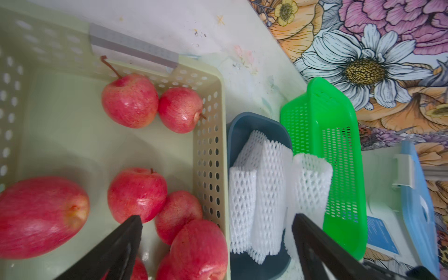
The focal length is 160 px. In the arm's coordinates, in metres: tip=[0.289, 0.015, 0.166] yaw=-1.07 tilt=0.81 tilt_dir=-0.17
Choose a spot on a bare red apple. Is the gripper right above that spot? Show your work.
Bare red apple: at (44, 204)
Going straight down, the gripper lands at: (167, 191)
Gap right in the picture ≈ -0.100 m
Gap up in the picture ≈ 0.002 m
Picture right, in the arm's axes = (cos(yaw), sin(yaw)) = (cos(-1.07), sin(-1.07)) = (0.480, -0.877)
Picture up, in the arm's axes = (-sin(yaw), cos(yaw)) = (0.877, 0.480)
Move = gap right × picture right + gap up × picture up = -0.100 × (0.480, -0.877) + 0.002 × (0.877, 0.480) = (-0.046, 0.089) m
New position = tip + move = (0.289, 0.015) + (-0.046, 0.089) = (0.243, 0.104) m
Distance to move = √((-0.046)² + 0.089²) = 0.100 m
Lined up (within 0.02 m)? 0.100 ≥ 0.02, so no
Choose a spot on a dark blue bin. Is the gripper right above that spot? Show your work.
Dark blue bin: at (248, 121)
Going straight down, the gripper lands at: (167, 191)
Gap right in the picture ≈ 0.146 m
Gap up in the picture ≈ 0.099 m
Picture right, in the arm's axes = (cos(yaw), sin(yaw)) = (cos(-1.07), sin(-1.07)) = (0.480, -0.877)
Picture up, in the arm's axes = (-sin(yaw), cos(yaw)) = (0.877, 0.480)
Move = gap right × picture right + gap up × picture up = 0.146 × (0.480, -0.877) + 0.099 × (0.877, 0.480) = (0.157, -0.081) m
New position = tip + move = (0.289, 0.015) + (0.157, -0.081) = (0.446, -0.066) m
Distance to move = √(0.157² + (-0.081)²) = 0.177 m
Lined up (within 0.02 m)? 0.177 ≥ 0.02, so no
